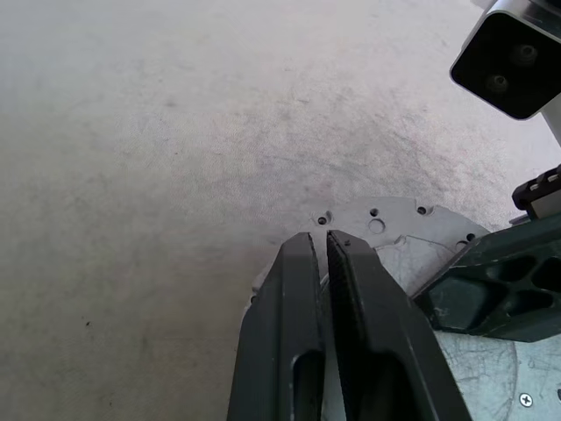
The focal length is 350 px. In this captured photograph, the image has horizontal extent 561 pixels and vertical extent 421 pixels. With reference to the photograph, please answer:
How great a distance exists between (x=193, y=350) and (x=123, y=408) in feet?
0.09

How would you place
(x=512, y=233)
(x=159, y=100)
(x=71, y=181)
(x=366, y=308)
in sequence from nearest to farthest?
(x=366, y=308), (x=512, y=233), (x=71, y=181), (x=159, y=100)

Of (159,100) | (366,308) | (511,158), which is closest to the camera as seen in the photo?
(366,308)

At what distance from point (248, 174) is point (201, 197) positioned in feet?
0.09

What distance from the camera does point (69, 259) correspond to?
0.12 metres

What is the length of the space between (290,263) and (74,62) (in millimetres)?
189

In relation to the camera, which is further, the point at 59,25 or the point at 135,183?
the point at 59,25

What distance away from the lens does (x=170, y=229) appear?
0.14 metres

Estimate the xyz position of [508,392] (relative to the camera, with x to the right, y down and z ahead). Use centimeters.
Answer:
(6.2, 4.9, 9.3)

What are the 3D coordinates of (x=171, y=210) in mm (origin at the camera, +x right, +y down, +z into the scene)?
(-47, -1, 148)

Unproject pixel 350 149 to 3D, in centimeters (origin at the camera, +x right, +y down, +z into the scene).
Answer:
(4.1, -3.8, 20.4)

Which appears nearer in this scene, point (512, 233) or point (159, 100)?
point (512, 233)

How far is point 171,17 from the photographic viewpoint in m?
0.24

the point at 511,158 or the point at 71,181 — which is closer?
the point at 71,181

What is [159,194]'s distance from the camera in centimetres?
15.2

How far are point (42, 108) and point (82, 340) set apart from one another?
0.386 feet

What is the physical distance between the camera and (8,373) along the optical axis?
0.10m

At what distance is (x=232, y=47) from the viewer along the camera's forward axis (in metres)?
0.24

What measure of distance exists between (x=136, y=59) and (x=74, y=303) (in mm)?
152

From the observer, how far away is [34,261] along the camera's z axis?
0.398 feet

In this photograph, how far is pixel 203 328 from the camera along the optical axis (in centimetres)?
12.3

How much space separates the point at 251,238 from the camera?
15.1 cm

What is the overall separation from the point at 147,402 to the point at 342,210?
86 mm
